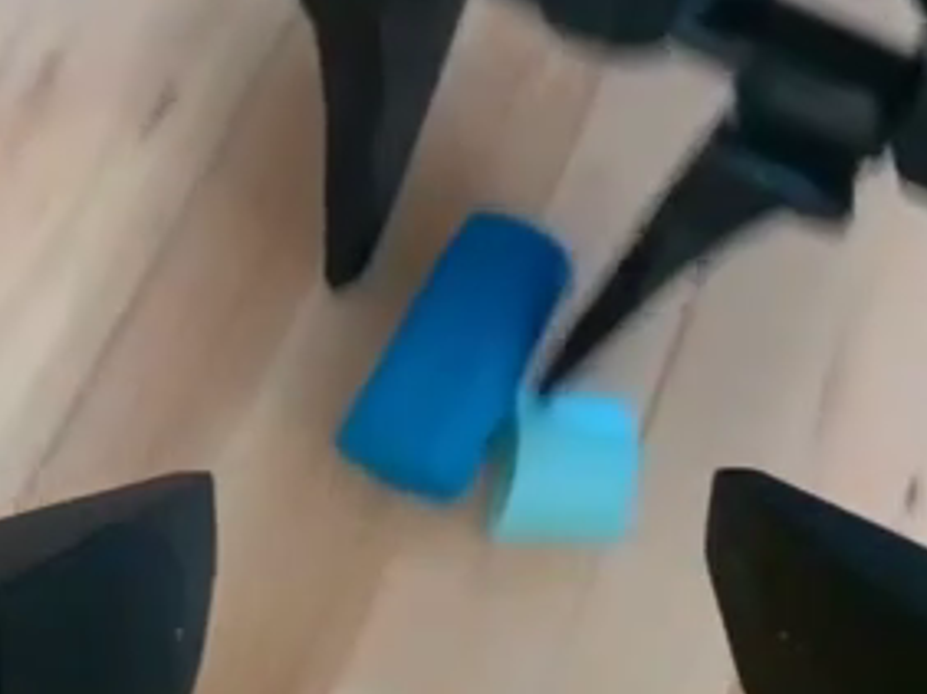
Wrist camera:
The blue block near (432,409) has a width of 3 cm.
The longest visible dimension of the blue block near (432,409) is 7 cm.
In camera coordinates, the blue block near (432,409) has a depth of 22 cm.
